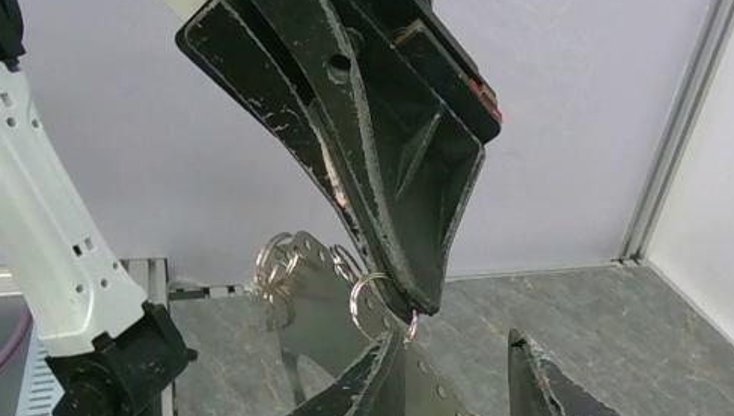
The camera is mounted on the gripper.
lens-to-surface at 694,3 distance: 85.6 cm
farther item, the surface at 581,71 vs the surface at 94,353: The surface at 581,71
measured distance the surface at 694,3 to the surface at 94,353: 83.0 cm
